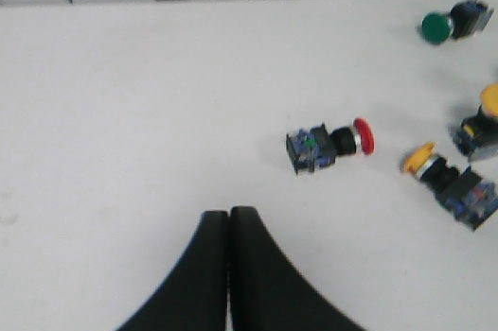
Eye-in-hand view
For a two-finger grasp, how wide is the green-capped button located at column 436, row 25? Answer: 3.3 cm
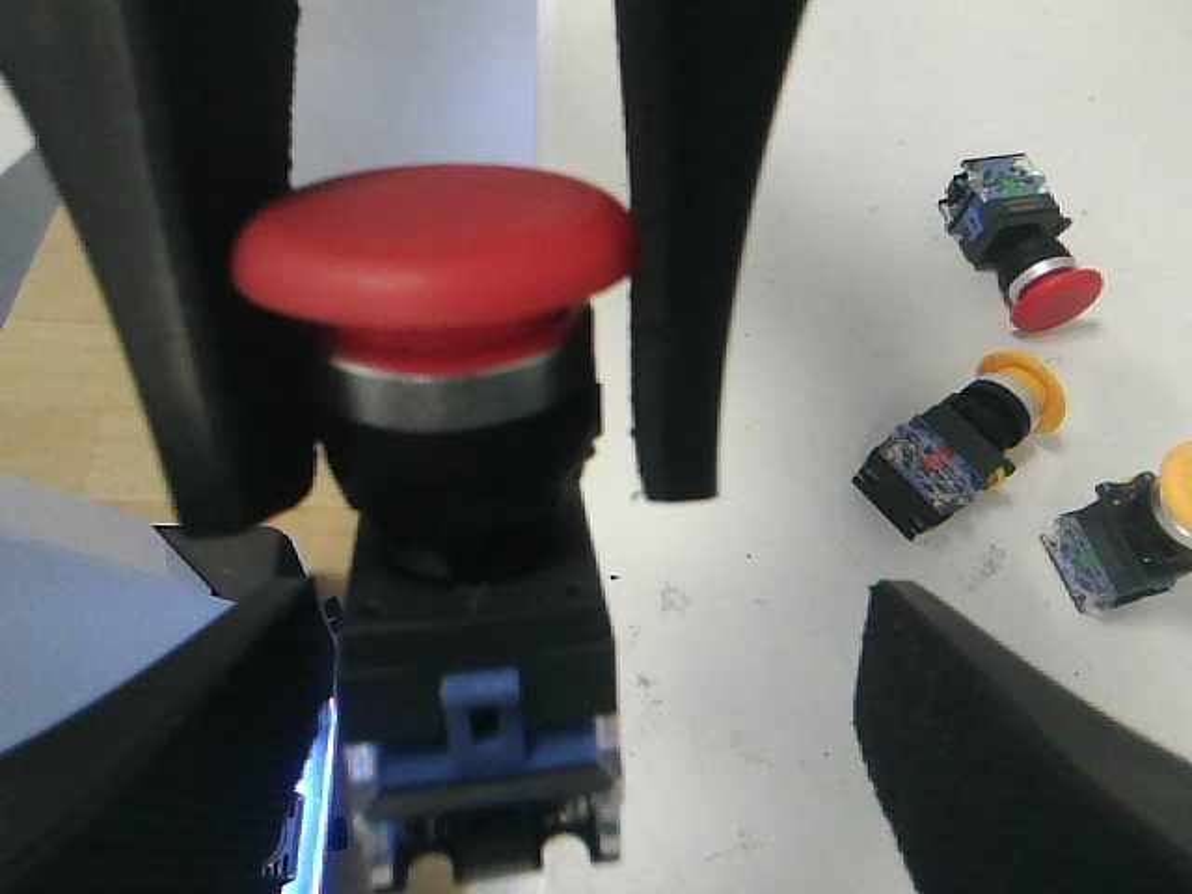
For a two-finger grasp, how wide is the round domed red-capped push button located at column 436, row 269? Answer: 3.5 cm
